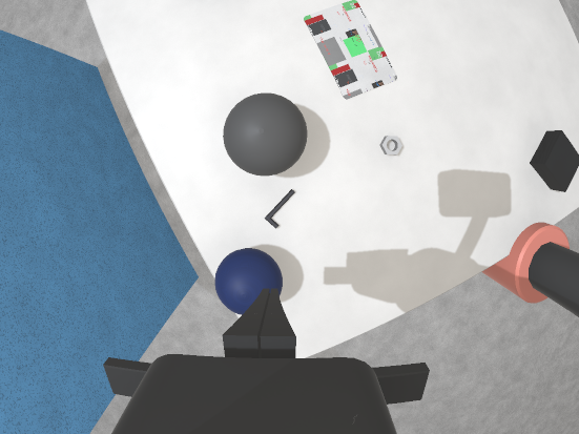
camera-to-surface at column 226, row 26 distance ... 25.3 centimeters
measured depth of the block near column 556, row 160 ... 24.6 centimeters
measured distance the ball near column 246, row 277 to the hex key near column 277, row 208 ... 7.0 centimeters
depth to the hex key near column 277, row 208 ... 27.8 centimeters
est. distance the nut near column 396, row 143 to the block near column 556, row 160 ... 17.7 centimeters
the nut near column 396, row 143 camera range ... 26.5 centimeters
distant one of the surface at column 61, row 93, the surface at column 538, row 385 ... The surface at column 538, row 385
